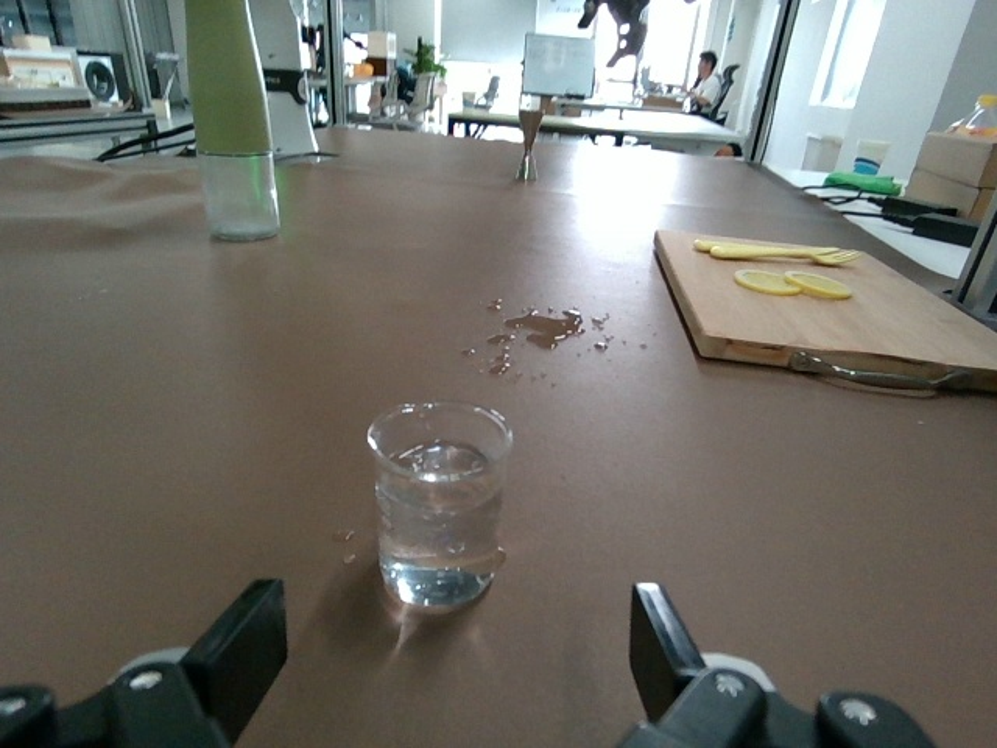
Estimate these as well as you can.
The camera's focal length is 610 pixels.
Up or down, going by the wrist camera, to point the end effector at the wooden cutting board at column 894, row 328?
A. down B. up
B
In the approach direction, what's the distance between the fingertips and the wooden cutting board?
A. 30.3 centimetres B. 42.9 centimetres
A
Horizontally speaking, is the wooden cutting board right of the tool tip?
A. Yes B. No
A
